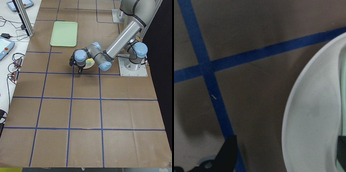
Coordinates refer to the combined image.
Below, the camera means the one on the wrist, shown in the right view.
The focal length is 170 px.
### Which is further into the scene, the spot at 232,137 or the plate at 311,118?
the plate at 311,118

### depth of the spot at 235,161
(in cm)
14.4 cm

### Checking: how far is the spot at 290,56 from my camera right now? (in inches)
6.6 in

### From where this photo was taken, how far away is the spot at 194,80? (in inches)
5.8 in

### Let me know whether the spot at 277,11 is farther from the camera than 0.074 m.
yes

